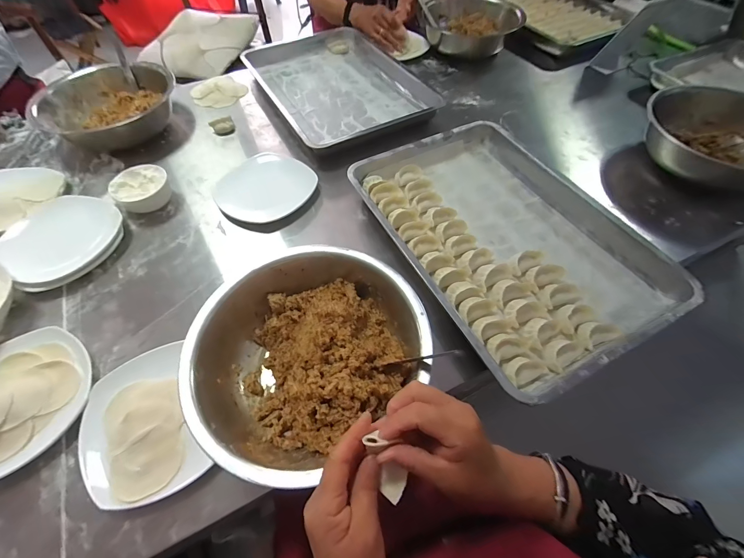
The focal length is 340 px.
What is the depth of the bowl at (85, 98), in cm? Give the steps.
Opposite edges: (25, 113), (171, 103)
Actual span ≈ 33.4 cm
Span in pixels = √((171 - 25)² + (113 - 103)²) = 146 px
Distance from the camera = focal length · actual span / span in pixels = 340 · 33.4 / 146 = 77.8 cm
